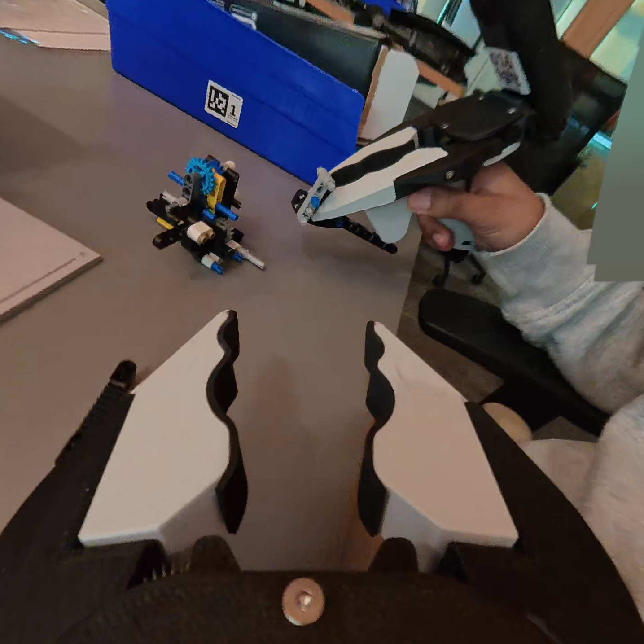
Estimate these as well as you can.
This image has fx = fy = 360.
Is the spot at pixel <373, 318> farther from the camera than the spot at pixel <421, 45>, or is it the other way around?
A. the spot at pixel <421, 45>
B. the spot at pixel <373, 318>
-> A
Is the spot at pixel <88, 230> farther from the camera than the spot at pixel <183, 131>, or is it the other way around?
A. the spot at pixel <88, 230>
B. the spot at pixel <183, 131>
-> B
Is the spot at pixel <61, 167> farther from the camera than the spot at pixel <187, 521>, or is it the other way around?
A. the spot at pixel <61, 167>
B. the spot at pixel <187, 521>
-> A
